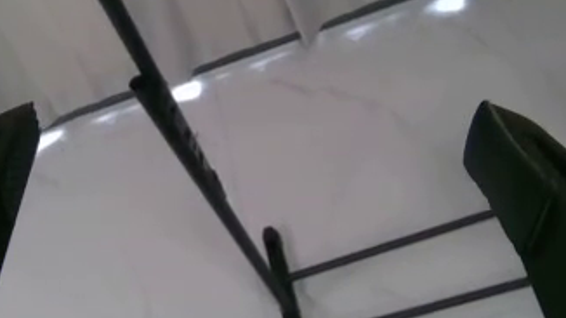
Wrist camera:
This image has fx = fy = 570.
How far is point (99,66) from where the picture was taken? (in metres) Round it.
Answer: Around 1.6 metres.
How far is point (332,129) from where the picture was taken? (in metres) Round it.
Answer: Around 1.5 metres.
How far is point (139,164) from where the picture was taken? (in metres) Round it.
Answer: Around 1.5 metres.
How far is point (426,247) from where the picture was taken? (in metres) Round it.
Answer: Around 1.2 metres.
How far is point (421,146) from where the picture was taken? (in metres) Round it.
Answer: Around 1.4 metres.
